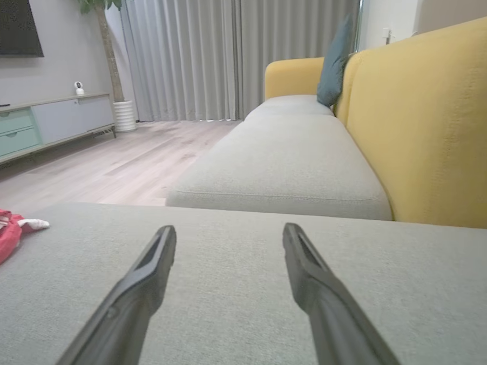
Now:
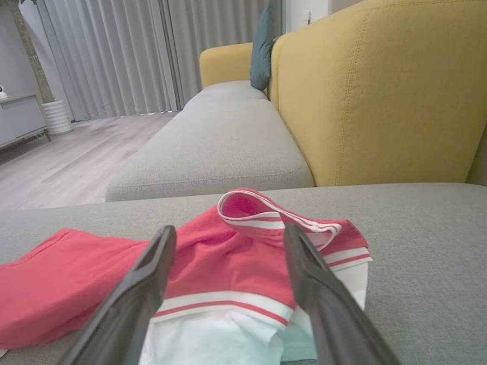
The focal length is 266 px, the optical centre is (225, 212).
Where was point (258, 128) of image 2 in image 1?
[329, 147]
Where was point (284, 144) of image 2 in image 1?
[359, 167]
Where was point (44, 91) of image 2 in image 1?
[116, 91]
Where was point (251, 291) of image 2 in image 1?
hidden
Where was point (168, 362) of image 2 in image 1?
out of view
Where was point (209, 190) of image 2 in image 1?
[276, 208]
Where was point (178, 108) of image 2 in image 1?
[237, 117]
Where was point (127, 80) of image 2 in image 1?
[192, 86]
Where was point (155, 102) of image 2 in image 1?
[215, 109]
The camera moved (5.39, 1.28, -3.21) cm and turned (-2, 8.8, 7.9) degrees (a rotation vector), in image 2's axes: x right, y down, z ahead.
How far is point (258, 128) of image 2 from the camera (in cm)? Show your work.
Match in image 1: (329, 147)
Lens distortion: small
Without the rotation = (329, 147) rotated by (2, -8.8, -7.9) degrees = (275, 130)
Shift in x = 275 − 258 = 17 px
Pixels from centre = 275 − 225 = 50 px
Depth = (focal length × move right − pixels from centre × move ahead) / shift = (266 × 5.39 − 50 × (-3.21)) / 17 = (1433.74 − (-160.5)) / 17 = 1594.24 / 17 = 93.8 cm
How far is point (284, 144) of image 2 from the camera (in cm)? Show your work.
Match in image 1: (359, 167)
Lens distortion: small
Without the rotation = (359, 167) rotated by (2, -8.8, -7.9) degrees = (305, 146)
Shift in x = 305 − 284 = 21 px
Pixels from centre = 305 − 225 = 80 px
Depth = (focal length × move right − pixels from centre × move ahead) / shift = (266 × 5.39 − 80 × (-3.21)) / 21 = (1433.74 − (-256.8)) / 21 = 1690.54 / 21 = 80.5 cm
